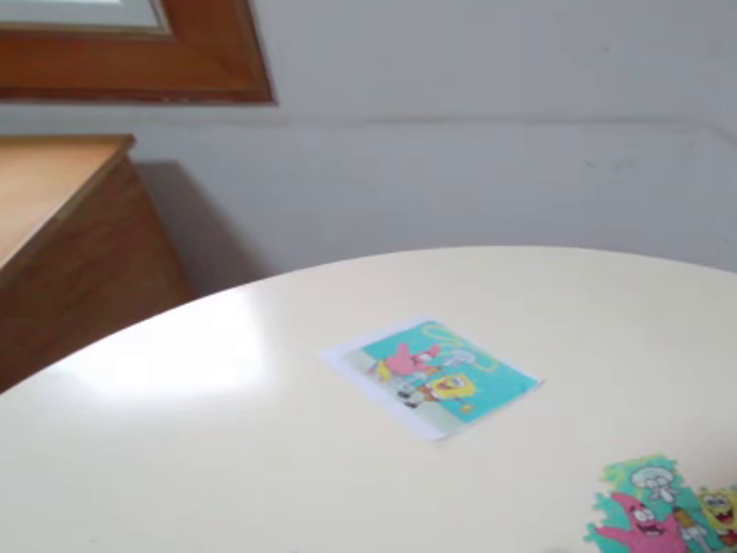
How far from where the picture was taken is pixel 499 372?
417mm

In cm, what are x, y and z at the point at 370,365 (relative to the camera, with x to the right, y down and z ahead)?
(0.3, 9.0, 44.2)

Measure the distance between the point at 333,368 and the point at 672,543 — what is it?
0.272m

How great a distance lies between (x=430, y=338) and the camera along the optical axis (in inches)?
18.29

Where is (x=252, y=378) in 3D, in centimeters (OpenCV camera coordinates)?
(-7.8, 9.8, 43.7)

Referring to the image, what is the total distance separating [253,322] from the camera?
50.7 cm

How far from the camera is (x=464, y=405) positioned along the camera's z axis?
0.390 m

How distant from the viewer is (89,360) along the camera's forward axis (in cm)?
47.3

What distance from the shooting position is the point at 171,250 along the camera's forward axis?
3.970 ft

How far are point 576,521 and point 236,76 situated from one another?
1.060 metres

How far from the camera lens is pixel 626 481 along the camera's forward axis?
30.9 centimetres

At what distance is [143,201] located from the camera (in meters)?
1.102

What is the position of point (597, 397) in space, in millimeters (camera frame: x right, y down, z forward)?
(160, 113, 374)

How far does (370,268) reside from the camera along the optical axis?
0.569m
